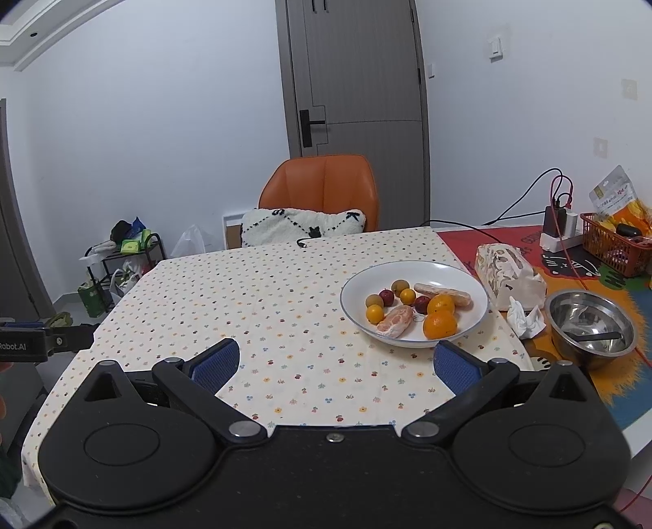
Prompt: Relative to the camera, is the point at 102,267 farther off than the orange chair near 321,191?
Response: Yes.

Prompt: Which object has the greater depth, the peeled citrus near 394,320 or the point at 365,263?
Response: The point at 365,263.

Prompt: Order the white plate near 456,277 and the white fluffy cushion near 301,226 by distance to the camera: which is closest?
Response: The white plate.

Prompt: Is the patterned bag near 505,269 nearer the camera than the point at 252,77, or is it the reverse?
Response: The patterned bag near 505,269.

